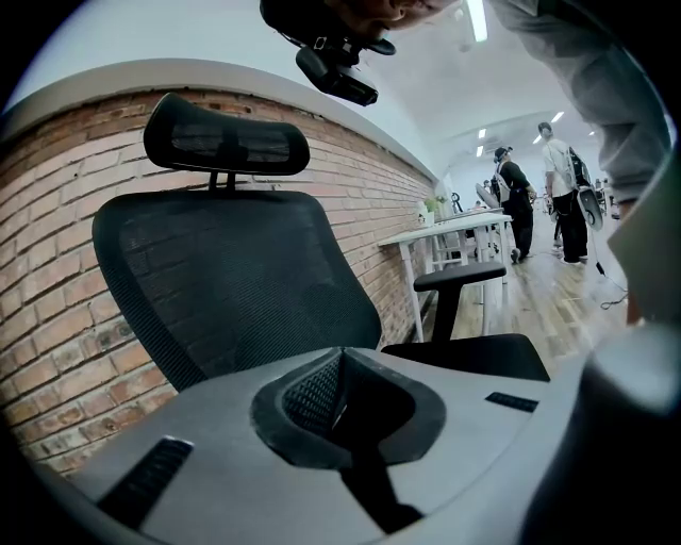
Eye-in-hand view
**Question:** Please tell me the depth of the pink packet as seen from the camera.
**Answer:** No pink packet in view, so I can't say.

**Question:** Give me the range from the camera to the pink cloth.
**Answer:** The camera can't see the pink cloth from here.

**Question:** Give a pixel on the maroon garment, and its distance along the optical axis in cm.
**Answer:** I don't see the maroon garment anywhere in the frame.

**Question:** how far apart the spot at x=383, y=224 and the spot at x=415, y=169
**Answer:** 173.9 cm

**Question:** The armrest is how far from the camera?
**Answer:** 38.6 cm

**Question:** Between the spot at x=462, y=142 and the spot at x=282, y=250, which is further from where the shot was taken?
**Answer:** the spot at x=462, y=142

